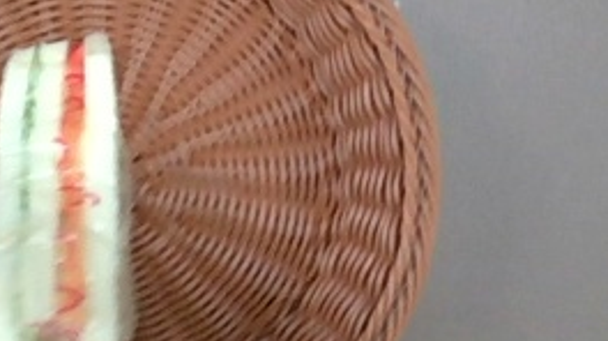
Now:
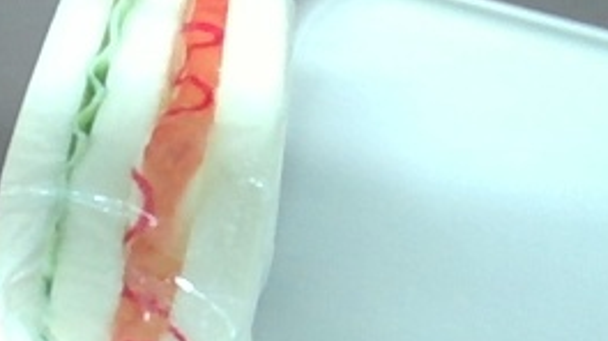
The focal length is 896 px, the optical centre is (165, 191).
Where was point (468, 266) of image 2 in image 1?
out of view
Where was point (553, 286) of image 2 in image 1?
out of view
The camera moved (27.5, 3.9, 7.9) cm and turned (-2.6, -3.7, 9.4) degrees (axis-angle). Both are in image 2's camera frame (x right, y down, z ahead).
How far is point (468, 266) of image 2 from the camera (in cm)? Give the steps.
Match in image 1: out of view, so can't triangulate
Depth by eye ≈ 35.5 cm
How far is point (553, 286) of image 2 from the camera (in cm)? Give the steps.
Match in image 1: out of view, so can't triangulate
Depth by eye ≈ 35.5 cm
